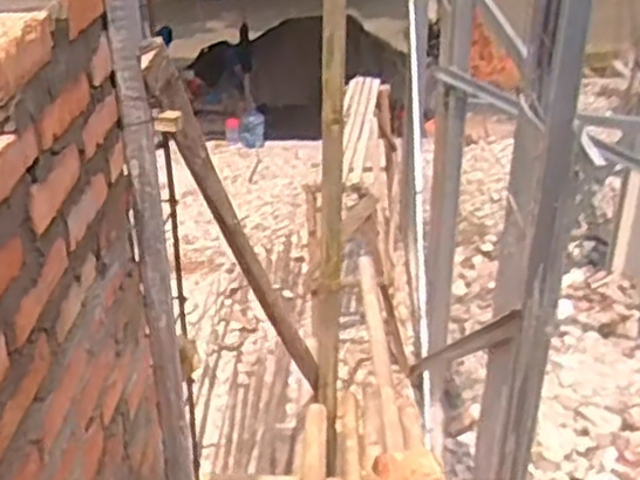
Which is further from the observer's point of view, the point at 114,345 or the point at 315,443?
the point at 315,443

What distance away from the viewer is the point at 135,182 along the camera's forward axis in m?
1.028

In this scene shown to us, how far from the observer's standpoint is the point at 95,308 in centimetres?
89.5

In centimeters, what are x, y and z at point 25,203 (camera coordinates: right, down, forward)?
(-25.1, -3.1, 68.8)

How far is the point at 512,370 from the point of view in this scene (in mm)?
2559

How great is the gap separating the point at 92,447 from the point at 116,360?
4.76 inches

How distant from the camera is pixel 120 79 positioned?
96.4 centimetres

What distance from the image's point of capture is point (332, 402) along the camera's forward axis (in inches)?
84.41

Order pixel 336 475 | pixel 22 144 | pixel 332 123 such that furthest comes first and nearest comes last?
pixel 336 475 > pixel 332 123 > pixel 22 144

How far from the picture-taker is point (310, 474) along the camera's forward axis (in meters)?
1.918

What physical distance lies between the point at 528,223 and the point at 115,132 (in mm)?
1619

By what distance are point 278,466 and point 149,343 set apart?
1258mm

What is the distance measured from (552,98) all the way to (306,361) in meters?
0.920

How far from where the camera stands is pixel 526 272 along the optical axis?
238.8cm

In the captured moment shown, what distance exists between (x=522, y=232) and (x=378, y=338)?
51.6cm

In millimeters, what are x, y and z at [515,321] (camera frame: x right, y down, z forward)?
(570, 238, 2445)

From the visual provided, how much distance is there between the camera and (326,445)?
2.079m

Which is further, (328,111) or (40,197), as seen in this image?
(328,111)

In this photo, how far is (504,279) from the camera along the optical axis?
251.0 cm

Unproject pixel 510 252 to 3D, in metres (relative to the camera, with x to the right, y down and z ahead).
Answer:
(0.553, 0.036, 2.428)

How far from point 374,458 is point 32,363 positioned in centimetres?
133.2

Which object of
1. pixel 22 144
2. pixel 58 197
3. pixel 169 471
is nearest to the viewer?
pixel 22 144

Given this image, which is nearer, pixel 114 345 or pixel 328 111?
pixel 114 345
